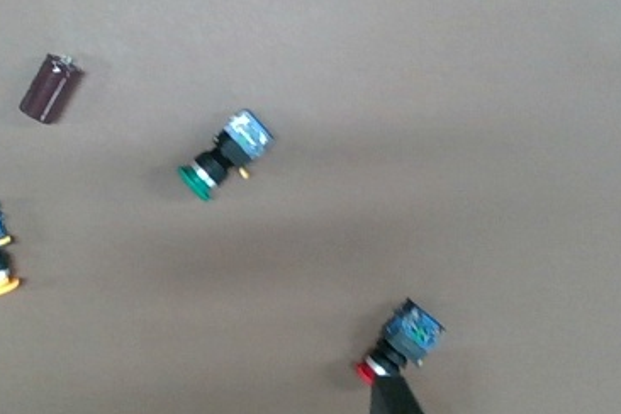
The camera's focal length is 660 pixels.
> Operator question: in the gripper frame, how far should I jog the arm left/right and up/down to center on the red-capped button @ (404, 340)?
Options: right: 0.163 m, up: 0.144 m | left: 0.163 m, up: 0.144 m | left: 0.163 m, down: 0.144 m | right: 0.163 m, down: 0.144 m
right: 0.163 m, down: 0.144 m
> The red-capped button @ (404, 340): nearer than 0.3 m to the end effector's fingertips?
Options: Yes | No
No
